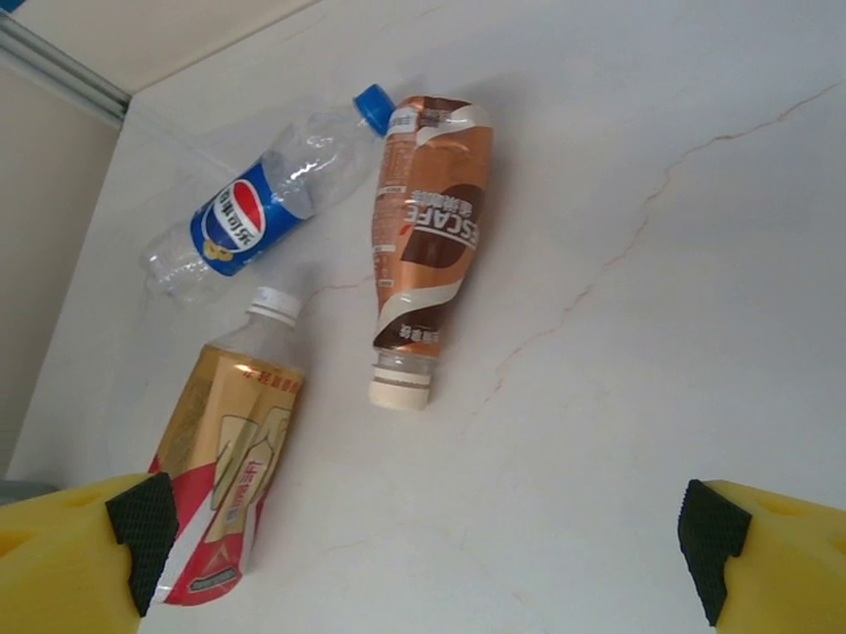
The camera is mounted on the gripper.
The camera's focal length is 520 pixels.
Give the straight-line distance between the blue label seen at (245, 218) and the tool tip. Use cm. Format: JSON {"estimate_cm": 30.4}
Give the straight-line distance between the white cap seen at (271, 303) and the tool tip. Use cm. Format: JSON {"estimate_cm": 25.0}
